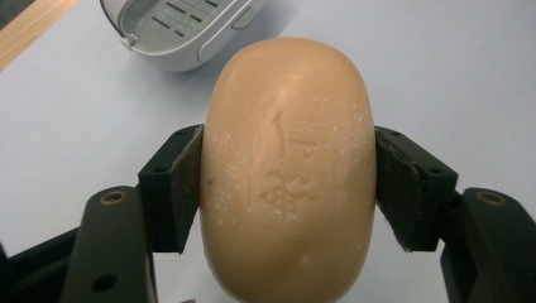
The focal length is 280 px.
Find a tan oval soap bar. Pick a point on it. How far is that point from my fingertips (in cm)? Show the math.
Where the fingertips would meet: at (280, 139), depth ≈ 10.8 cm
Tan oval soap bar: at (288, 155), depth ≈ 7.6 cm
Forward = object depth − fingertip depth = 7.6 − 10.8 = -3.2 cm
Right of the fingertips ≈ 0.1 cm
Down from the fingertips ≈ 0.6 cm
Straight-line distance = √(forward² + right² + down²) = √((-3.2)² + 0.1² + 0.6²) = 3.3 cm
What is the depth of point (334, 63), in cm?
8.5
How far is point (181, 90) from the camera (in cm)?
22.7
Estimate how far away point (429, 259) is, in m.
0.186
